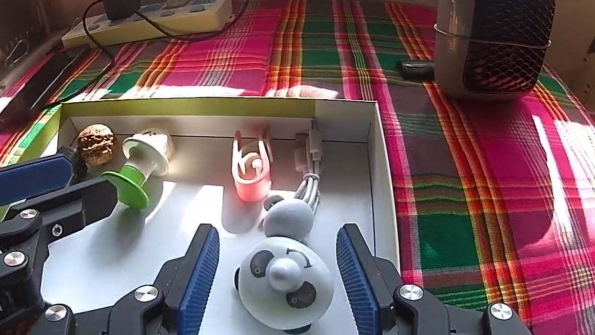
> Which of the panda toy or the pink clip-like bar leaves more empty space between itself and the bottom of the image?
The pink clip-like bar
> Suppose the image is a map with north at the top. Is the panda toy north of the pink clip-like bar?
No
> To touch the pink clip-like bar, would the camera have to travel farther than the panda toy is from it?
Yes
